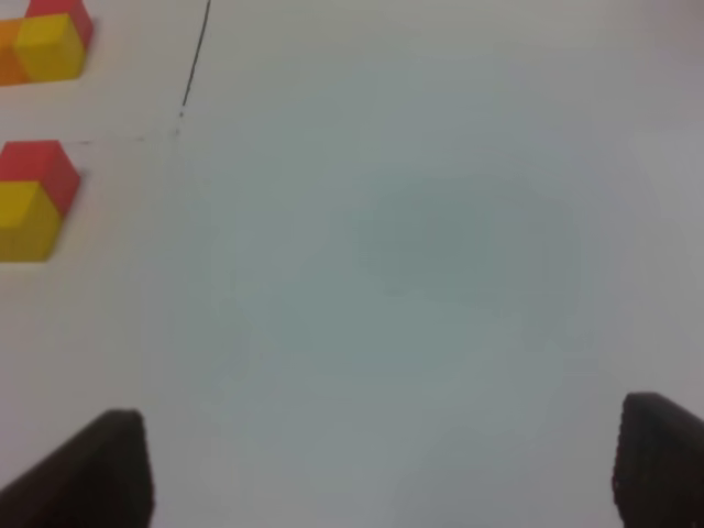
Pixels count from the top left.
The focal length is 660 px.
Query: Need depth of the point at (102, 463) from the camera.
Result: The point at (102, 463) has a depth from the camera of 100 mm.
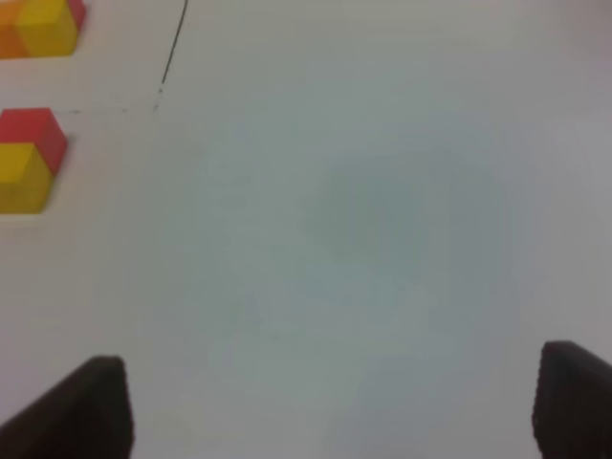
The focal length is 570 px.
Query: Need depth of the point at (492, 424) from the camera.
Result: The point at (492, 424) has a depth from the camera of 344 mm.
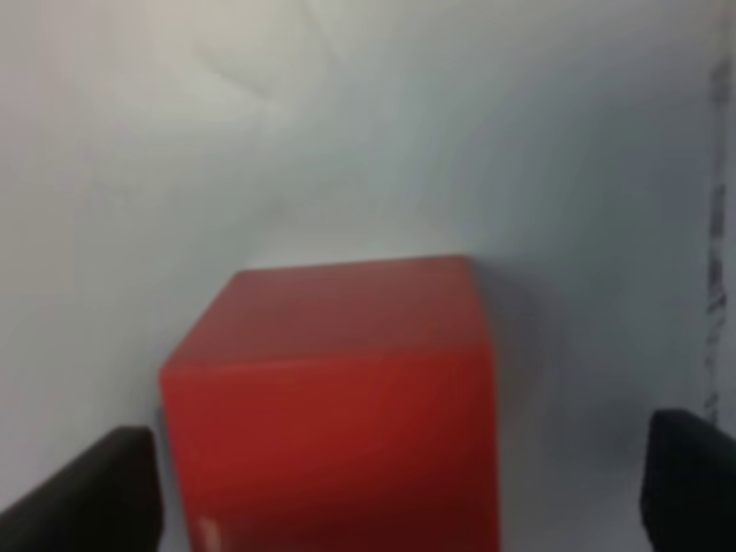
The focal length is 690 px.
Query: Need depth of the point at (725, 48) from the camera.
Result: The point at (725, 48) has a depth from the camera of 113 mm.
